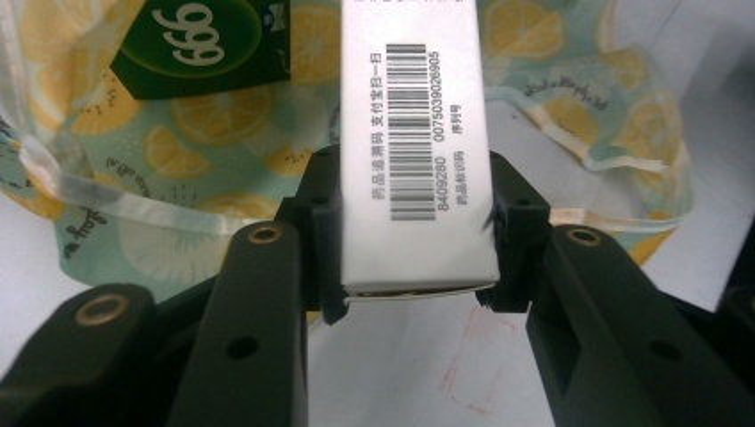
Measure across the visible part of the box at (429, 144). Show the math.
True size ≈ 3.5 cm
Opposite edges: (341, 148), (486, 143)
Size in the image = √((486 − 341)² + (148 − 143)²) = 145 px
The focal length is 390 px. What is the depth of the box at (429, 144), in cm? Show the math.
Depth = focal length × true size ÷ size in the image = 390 × 3.5 ÷ 145 = 9.4 cm
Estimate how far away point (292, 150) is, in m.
0.188
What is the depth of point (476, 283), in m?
0.084
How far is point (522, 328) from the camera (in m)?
0.190
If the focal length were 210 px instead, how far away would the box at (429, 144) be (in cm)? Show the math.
Depth = focal length × true size ÷ size in the image = 210 × 3.5 ÷ 145 = 5.1 cm
